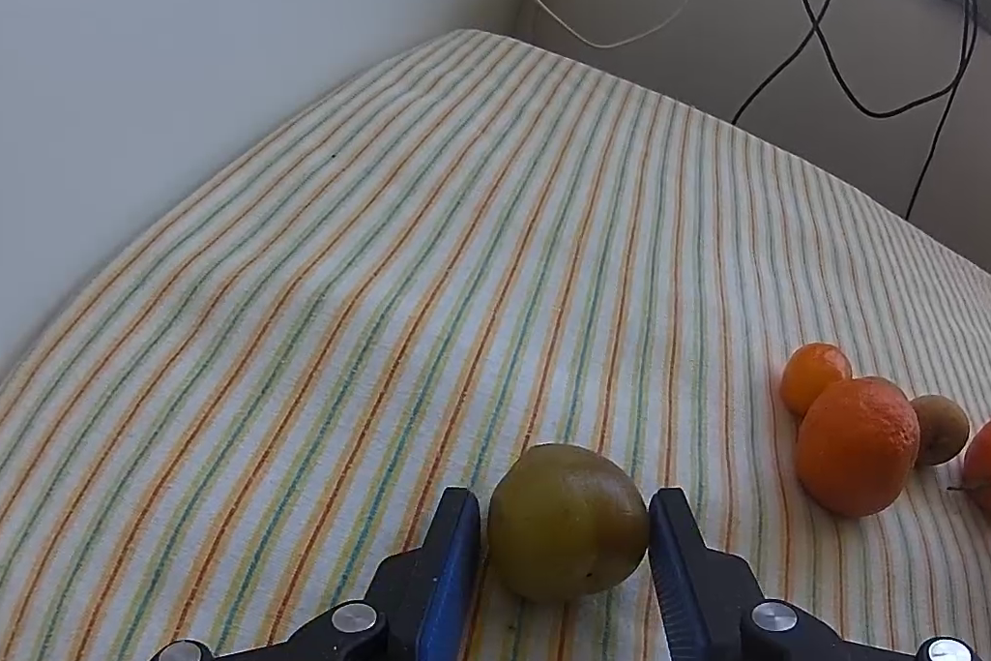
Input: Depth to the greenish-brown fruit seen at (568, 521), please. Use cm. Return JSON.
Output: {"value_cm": 10.2}
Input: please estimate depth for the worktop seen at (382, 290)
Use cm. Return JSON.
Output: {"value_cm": 16.1}
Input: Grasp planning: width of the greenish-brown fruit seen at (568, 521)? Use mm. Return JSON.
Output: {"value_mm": 30}
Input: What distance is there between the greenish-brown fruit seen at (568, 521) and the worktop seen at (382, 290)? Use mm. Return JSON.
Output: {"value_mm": 91}
